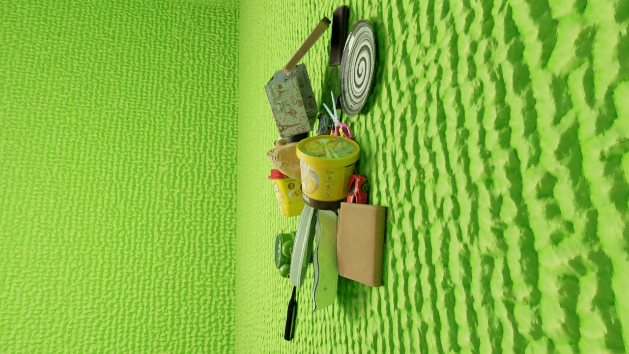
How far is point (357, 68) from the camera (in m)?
0.83
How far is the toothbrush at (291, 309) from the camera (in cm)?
127.3
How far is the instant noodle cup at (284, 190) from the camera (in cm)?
114.8
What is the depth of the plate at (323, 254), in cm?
89.6
